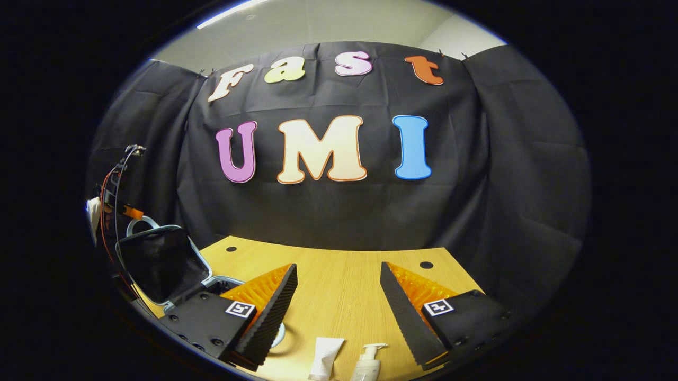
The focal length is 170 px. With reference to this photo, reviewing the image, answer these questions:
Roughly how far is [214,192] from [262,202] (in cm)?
32.2

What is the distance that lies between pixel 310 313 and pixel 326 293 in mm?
95

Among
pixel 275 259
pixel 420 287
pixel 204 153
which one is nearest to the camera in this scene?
pixel 420 287

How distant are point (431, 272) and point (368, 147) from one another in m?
0.583

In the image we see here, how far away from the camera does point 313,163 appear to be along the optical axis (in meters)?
0.658

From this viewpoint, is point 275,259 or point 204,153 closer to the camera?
point 275,259

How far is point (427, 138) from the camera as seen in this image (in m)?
0.593

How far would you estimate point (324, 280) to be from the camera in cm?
48.1

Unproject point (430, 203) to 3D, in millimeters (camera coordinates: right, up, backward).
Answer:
(386, -37, -632)

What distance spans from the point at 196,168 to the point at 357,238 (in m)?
0.978

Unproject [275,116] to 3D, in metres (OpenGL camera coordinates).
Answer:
(-0.276, 0.396, -0.634)

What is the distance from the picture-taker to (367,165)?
2.105 feet

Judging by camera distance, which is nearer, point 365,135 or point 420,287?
point 420,287

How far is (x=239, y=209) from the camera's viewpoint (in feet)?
2.376

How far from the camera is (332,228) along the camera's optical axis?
0.702 m

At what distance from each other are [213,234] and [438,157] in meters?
1.258

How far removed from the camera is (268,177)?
68.0 centimetres

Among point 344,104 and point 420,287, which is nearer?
point 420,287

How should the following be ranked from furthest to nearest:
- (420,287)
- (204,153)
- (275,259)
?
(204,153) > (275,259) > (420,287)

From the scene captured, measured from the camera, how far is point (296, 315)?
31.5cm

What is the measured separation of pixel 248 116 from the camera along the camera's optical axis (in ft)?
2.088

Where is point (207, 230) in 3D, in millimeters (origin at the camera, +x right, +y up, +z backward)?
(-790, -240, -775)

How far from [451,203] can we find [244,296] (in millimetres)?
777
